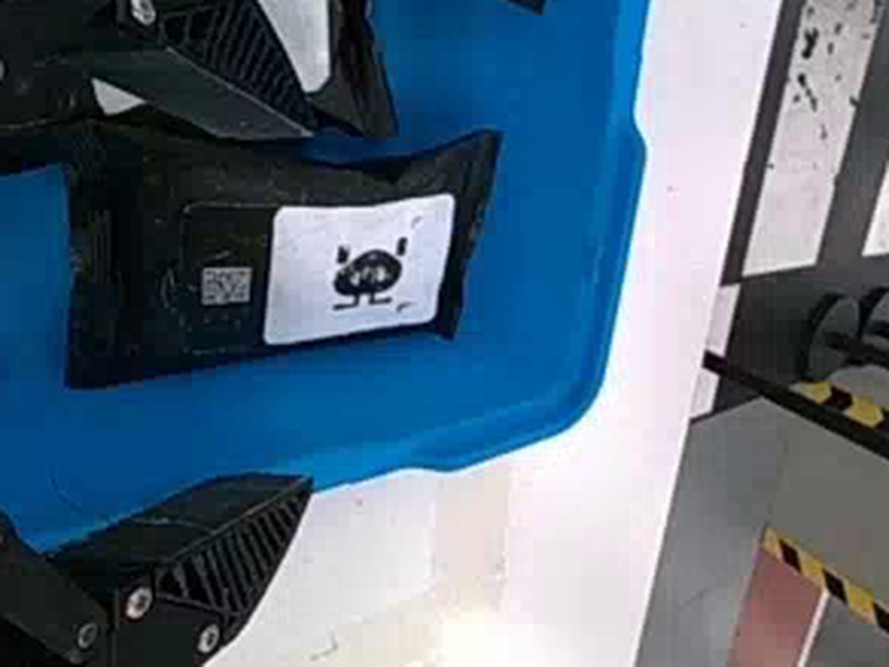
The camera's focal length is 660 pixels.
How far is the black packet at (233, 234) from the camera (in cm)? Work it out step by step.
Actual size ≈ 13.2 cm
Endpoints: (75, 257), (488, 198)
Size in the image = √((488 − 75)² + (257 − 198)²) = 417 px
Depth = focal length × actual size ÷ size in the image = 660 × 13.2 ÷ 417 = 20.9 cm
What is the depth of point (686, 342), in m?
0.436
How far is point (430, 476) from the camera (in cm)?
33.4
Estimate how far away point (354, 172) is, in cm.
20.3
